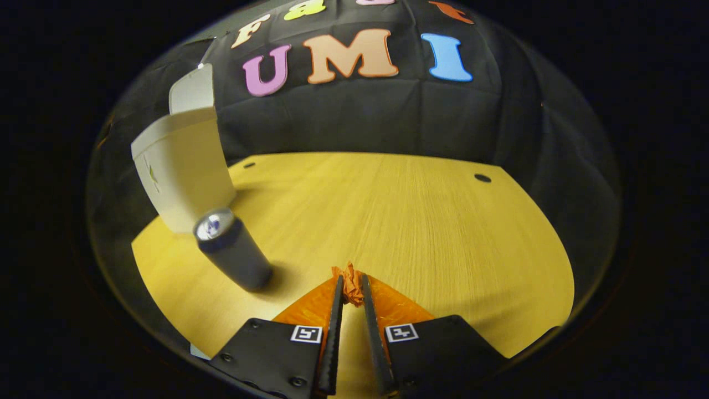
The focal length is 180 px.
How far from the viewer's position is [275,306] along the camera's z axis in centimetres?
17.7

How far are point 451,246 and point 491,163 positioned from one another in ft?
2.092

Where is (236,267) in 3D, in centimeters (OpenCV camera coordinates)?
(-12.6, 6.3, 16.2)

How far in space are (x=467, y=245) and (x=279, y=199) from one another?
378mm

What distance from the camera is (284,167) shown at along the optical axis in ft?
1.865

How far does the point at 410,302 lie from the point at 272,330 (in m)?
0.082

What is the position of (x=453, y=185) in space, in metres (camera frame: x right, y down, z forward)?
(0.252, -0.086, 0.397)

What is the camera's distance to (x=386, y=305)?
10.0 centimetres

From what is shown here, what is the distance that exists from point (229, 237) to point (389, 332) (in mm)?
164

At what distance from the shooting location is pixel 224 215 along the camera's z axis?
0.165 meters

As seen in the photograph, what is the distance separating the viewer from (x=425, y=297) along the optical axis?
0.588 ft

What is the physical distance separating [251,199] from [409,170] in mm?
426

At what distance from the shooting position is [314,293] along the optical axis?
11.6 cm

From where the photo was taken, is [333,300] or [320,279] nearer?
[333,300]

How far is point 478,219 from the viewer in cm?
28.5

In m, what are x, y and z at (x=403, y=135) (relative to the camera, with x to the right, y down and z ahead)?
(0.202, -0.358, 0.628)

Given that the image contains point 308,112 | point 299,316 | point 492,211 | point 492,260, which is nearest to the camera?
point 299,316

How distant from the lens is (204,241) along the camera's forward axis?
134 mm

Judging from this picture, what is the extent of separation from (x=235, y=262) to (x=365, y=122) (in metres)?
0.691

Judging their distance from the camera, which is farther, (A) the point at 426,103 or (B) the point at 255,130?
(B) the point at 255,130

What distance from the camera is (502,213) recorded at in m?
0.293

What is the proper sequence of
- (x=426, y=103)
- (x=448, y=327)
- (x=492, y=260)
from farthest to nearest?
(x=426, y=103)
(x=492, y=260)
(x=448, y=327)

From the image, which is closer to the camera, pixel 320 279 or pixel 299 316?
pixel 299 316
